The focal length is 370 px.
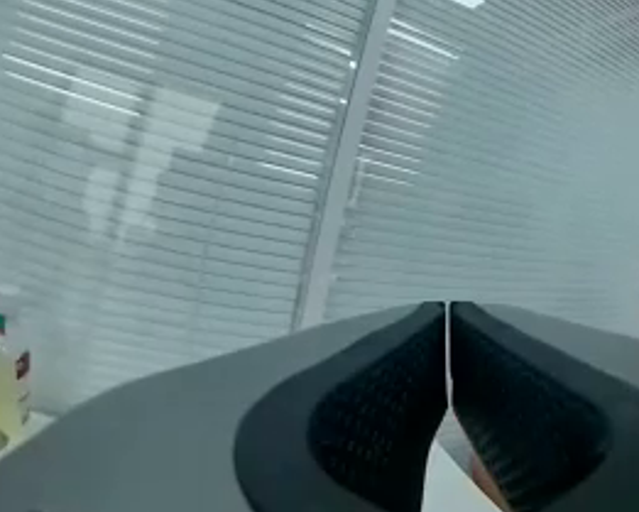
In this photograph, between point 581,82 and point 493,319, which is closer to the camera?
point 493,319

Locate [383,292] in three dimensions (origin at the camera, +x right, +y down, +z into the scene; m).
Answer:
(0.108, 0.066, 0.667)

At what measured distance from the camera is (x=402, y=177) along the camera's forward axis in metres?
0.626

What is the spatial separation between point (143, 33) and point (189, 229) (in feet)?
0.980

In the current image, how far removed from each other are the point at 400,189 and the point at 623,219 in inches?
26.38

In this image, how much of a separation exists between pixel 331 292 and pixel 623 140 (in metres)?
0.835

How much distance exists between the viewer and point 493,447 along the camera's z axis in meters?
0.095

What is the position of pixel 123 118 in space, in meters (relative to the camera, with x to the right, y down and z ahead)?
(-0.296, -0.179, 0.522)

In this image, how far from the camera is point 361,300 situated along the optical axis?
0.661 metres

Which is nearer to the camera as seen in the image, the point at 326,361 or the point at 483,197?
the point at 326,361

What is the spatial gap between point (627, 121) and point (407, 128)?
26.87 inches

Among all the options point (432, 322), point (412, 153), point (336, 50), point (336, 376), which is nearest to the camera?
point (336, 376)

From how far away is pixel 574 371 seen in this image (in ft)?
0.214

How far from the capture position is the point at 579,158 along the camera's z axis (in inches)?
27.58

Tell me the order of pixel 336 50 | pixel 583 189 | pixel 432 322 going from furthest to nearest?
pixel 583 189, pixel 336 50, pixel 432 322

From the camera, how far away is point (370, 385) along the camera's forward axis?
8.4 centimetres

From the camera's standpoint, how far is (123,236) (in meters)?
0.565

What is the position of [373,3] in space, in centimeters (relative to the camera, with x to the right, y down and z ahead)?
(7.1, -42.5, 53.2)

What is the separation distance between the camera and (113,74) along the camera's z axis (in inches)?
19.77

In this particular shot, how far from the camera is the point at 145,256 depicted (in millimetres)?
578

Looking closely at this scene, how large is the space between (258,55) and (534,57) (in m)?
0.583

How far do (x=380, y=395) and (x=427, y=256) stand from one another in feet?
1.993

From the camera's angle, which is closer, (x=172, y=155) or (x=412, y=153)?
(x=172, y=155)
